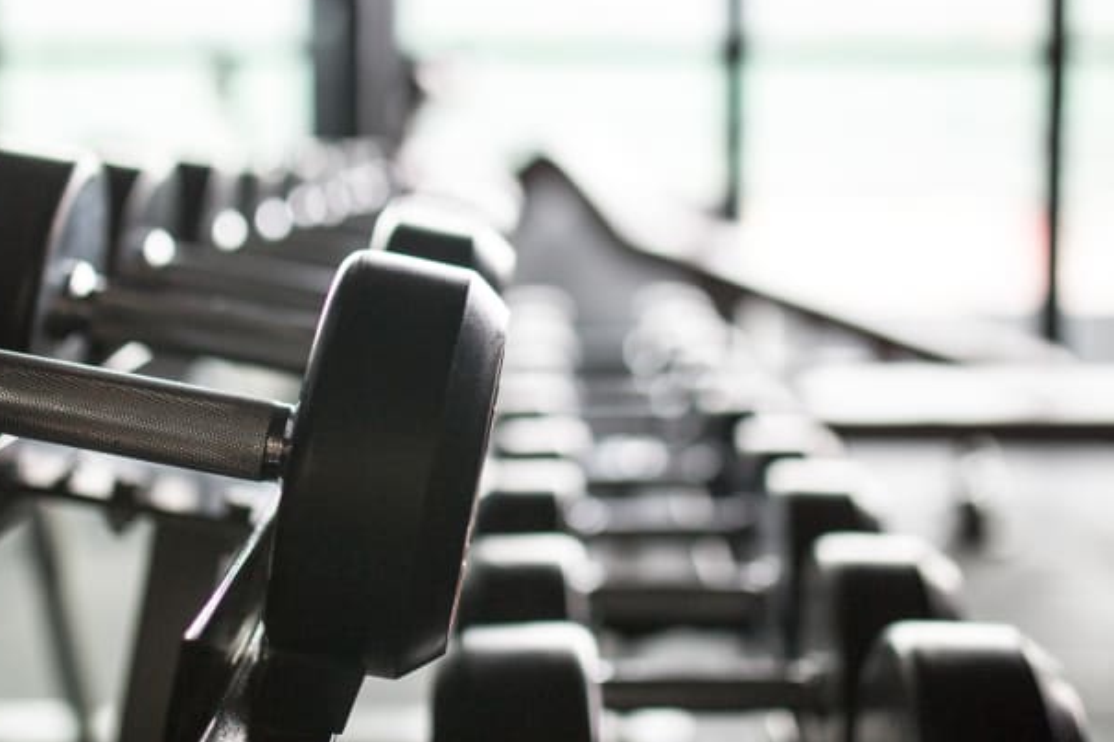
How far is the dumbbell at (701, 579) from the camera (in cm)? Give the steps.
Edge pixels: (458, 627), (880, 526)
True span ~ 38.0 cm
Span in pixels = sqrt((880 - 458)**2 + (627 - 526)**2) = 434 px
Focal length ~ 1830 px
Distance = focal length * true span / span in pixels = 1830 * 38.0 / 434 = 160.2 cm
